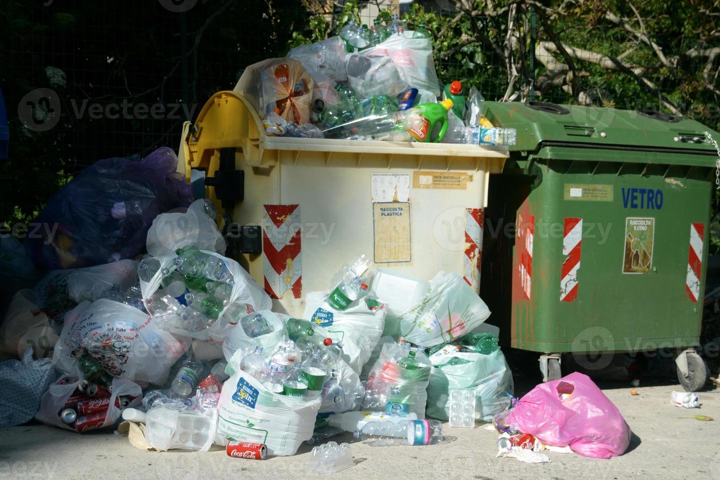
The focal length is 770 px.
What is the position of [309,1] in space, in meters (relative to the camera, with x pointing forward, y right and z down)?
(6.80, -0.45, -2.11)

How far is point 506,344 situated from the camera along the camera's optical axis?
4857 millimetres

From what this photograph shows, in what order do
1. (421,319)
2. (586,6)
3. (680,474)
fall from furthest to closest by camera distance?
(586,6)
(421,319)
(680,474)

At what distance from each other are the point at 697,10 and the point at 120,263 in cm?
600

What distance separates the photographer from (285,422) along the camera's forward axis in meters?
3.26

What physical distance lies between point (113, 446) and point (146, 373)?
398mm

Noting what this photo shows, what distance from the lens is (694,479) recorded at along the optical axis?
324 centimetres

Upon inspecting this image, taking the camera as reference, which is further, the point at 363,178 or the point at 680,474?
the point at 363,178

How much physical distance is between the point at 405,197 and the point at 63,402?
207 cm

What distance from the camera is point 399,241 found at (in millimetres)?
4331

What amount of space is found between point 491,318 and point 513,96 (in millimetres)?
2659

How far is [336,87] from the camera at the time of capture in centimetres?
454

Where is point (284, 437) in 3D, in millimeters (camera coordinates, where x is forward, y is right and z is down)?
(3270, -323, 846)

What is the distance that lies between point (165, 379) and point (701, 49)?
6.30 m

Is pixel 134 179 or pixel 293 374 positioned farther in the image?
pixel 134 179

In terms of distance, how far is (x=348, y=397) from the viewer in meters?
3.61

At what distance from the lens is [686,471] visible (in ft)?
11.0

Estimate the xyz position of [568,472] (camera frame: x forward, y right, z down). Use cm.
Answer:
(326, 89, 99)

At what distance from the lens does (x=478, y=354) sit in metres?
4.05

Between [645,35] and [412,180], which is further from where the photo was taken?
[645,35]

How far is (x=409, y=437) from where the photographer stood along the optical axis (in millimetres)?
3566

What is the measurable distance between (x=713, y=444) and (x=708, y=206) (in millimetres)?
1726

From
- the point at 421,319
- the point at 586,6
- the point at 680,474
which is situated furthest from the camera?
the point at 586,6
